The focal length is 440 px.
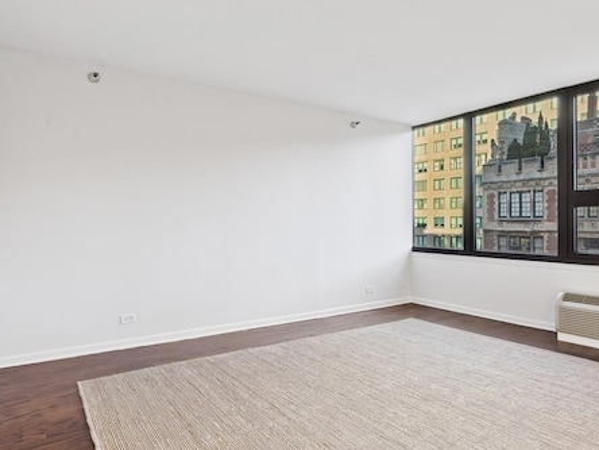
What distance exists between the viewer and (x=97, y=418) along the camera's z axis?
273cm

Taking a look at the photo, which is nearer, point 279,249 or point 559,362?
point 559,362

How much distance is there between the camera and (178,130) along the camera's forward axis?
14.7 ft

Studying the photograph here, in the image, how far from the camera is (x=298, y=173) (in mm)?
5236

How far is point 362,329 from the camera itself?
15.4 ft

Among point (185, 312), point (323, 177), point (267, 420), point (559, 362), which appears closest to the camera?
point (267, 420)

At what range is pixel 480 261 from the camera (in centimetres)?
517

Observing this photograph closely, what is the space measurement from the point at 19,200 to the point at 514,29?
4110 millimetres

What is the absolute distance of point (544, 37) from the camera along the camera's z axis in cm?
318

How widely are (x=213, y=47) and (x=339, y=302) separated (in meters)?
3.32

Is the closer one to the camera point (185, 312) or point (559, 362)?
point (559, 362)

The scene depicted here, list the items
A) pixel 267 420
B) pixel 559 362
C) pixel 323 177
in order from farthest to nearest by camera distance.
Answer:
pixel 323 177 > pixel 559 362 > pixel 267 420

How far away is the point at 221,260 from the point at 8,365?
1.97 metres

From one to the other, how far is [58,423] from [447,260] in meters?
4.48

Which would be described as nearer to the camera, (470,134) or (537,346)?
(537,346)

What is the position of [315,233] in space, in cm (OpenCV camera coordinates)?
(20, 10, 537)

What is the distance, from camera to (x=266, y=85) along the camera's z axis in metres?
4.56

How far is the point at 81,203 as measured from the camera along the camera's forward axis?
4.05m

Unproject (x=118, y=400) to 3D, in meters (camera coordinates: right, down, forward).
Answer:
(-1.17, 1.14, 2.98)

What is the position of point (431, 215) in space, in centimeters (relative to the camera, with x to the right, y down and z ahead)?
(185, -13, 603)

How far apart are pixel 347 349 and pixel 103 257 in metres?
2.37

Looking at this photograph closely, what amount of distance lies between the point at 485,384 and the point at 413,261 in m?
3.21

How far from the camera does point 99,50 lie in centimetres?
374
